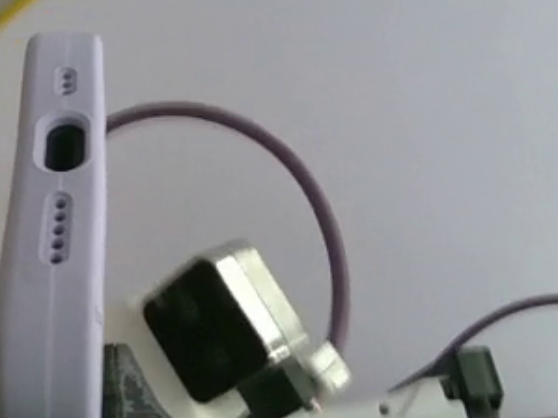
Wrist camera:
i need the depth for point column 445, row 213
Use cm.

84.3 cm

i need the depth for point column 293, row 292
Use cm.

82.2 cm

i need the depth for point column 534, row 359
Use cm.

87.1 cm

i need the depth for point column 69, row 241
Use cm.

9.3 cm

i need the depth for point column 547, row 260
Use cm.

86.4 cm

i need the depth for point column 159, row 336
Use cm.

26.7 cm

